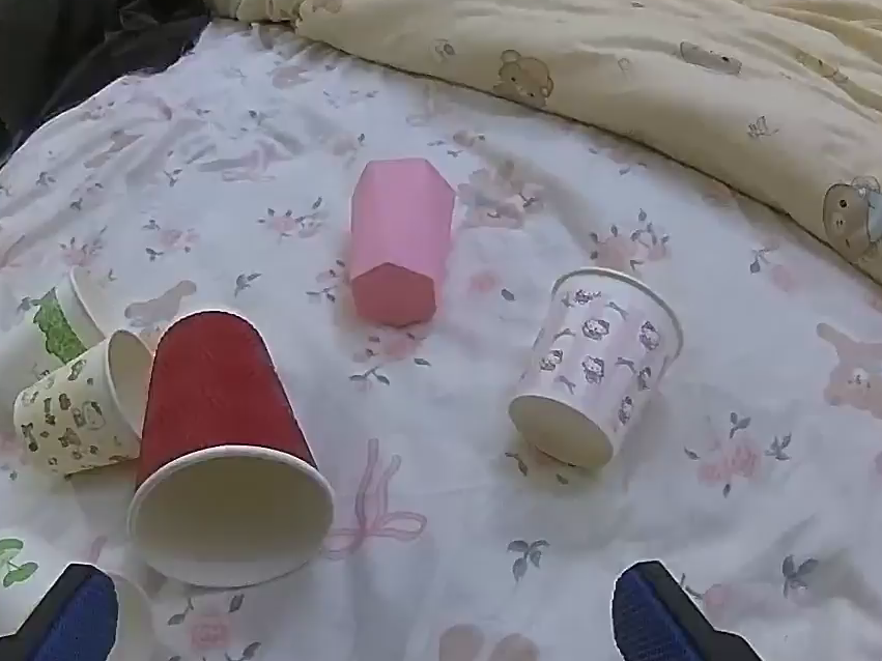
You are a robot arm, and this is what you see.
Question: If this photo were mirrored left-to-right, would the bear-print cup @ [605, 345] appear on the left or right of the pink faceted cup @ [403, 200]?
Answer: left

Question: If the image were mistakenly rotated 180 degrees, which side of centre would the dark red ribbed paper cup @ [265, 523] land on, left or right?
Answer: right

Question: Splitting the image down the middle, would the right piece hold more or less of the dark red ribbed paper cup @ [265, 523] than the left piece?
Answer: less

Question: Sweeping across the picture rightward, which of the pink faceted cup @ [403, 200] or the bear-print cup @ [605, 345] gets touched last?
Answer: the bear-print cup

